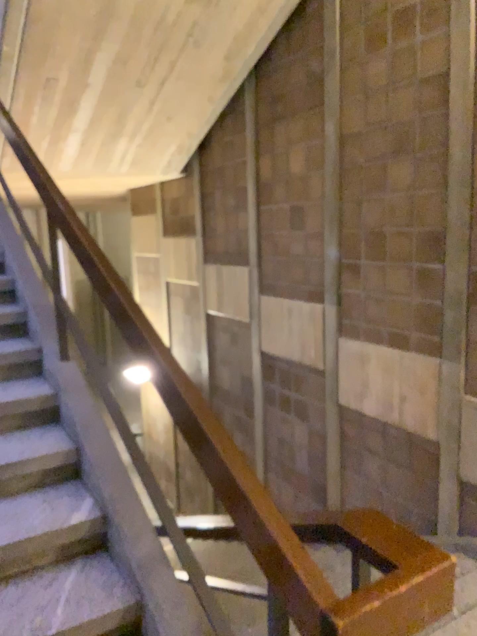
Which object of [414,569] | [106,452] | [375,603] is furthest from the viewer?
[106,452]

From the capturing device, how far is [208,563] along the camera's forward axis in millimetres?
2832

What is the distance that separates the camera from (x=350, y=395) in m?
4.55

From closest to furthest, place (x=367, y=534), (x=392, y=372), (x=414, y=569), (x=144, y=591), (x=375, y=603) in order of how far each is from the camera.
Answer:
(x=375, y=603)
(x=414, y=569)
(x=367, y=534)
(x=144, y=591)
(x=392, y=372)

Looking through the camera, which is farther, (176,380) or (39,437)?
(39,437)

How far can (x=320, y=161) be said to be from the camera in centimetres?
451

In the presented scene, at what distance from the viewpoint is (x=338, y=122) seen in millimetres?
4309

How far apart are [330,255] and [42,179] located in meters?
2.70

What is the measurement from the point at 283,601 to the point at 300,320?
13.1ft

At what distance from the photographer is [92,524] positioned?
1994 mm

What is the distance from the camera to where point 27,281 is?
309 centimetres

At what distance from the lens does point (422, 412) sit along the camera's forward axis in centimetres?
389

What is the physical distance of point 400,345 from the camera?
158 inches

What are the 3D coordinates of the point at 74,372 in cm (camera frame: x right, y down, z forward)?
(-75, 28, 247)

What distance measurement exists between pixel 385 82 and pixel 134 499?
11.0ft

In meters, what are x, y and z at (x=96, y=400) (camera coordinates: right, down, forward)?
(-0.58, 0.37, 2.23)

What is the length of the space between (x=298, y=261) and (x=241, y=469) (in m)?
3.86

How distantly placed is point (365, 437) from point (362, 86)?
9.06 ft

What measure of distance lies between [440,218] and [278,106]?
2.13 m

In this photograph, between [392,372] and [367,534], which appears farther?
[392,372]

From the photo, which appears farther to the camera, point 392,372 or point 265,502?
point 392,372

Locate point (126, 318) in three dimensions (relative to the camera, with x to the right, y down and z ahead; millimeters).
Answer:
(-346, 22, 1679)

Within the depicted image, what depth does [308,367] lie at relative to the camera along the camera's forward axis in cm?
500
